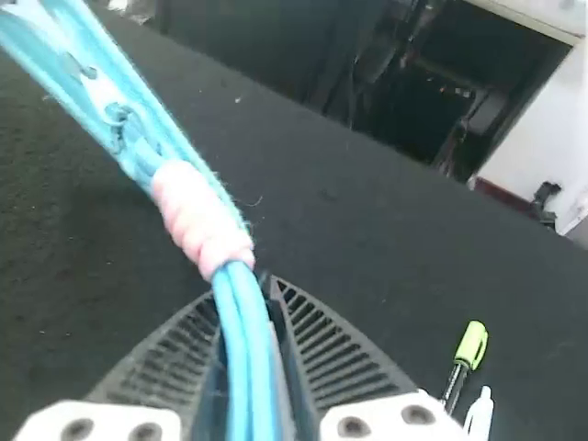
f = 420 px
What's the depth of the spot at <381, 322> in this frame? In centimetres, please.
30.3 centimetres

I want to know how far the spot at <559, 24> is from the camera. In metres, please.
1.130 metres

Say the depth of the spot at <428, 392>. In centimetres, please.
27.4 centimetres

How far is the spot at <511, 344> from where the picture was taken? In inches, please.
12.3 inches

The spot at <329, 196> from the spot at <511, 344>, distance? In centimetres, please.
18.7 centimetres

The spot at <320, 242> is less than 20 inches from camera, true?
yes

